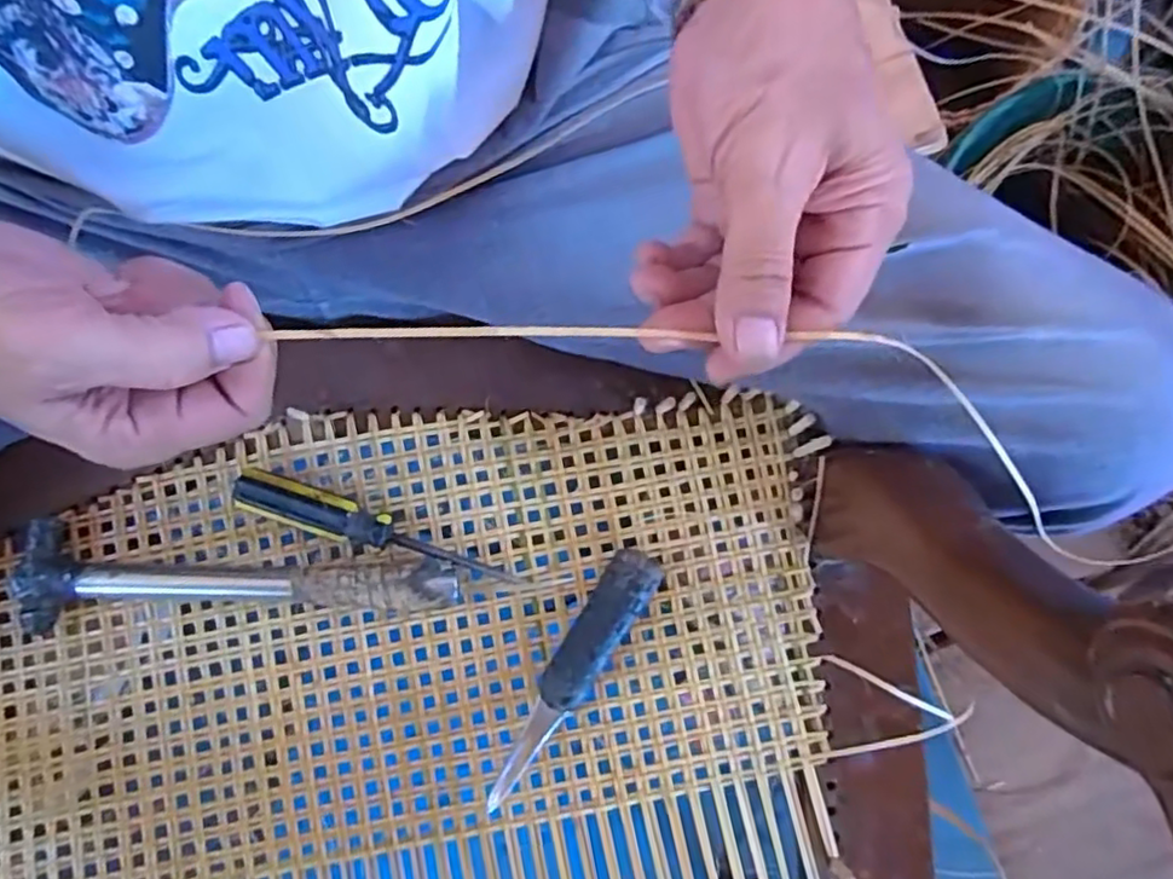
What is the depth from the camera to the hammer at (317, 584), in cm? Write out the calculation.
Edges: (9, 576), (459, 579)
True size across the line of sight ≈ 24.3 cm
Apparent size = √((459 - 9)² + (579 - 576)²) = 450 px
Focal length ≈ 730 px
Depth = focal length · true size / apparent size = 730 · 24.3 / 450 = 39.4 cm
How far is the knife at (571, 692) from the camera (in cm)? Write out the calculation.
Edges: (646, 555), (489, 814)
True size across the line of sight ≈ 16.3 cm
Apparent size = √((646 - 489)² + (814 - 555)²) = 303 px
Depth = focal length · true size / apparent size = 730 · 16.3 / 303 = 39.3 cm
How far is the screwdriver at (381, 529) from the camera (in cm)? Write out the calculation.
Edges: (234, 482), (528, 582)
True size across the line of sight ≈ 17.1 cm
Apparent size = √((528 - 234)² + (582 - 482)²) = 311 px
Depth = focal length · true size / apparent size = 730 · 17.1 / 311 = 40.1 cm
